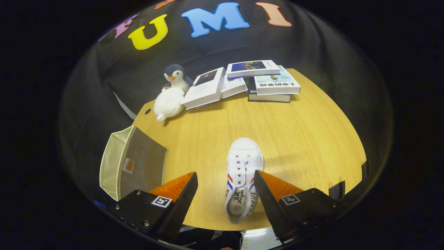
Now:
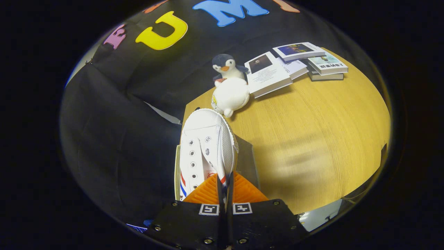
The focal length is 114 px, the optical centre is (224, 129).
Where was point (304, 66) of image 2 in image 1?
[243, 83]
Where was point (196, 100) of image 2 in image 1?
[151, 102]
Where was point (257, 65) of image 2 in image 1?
[203, 79]
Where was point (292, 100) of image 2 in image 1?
[217, 117]
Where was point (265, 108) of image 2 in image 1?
[191, 120]
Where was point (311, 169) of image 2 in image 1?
[208, 187]
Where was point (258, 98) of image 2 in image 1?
[189, 110]
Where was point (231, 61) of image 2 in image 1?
[178, 72]
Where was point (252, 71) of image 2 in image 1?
[196, 84]
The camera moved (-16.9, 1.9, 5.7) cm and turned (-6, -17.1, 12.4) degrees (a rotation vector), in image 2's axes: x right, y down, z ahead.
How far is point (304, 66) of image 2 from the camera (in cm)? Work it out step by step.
Same point in image 1: (243, 83)
Lens distortion: too large to triangulate
Estimated depth ≈ 29.2 cm
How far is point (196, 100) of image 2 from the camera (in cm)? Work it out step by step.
Same point in image 1: (151, 102)
Lens distortion: too large to triangulate
Estimated depth ≈ 76.5 cm
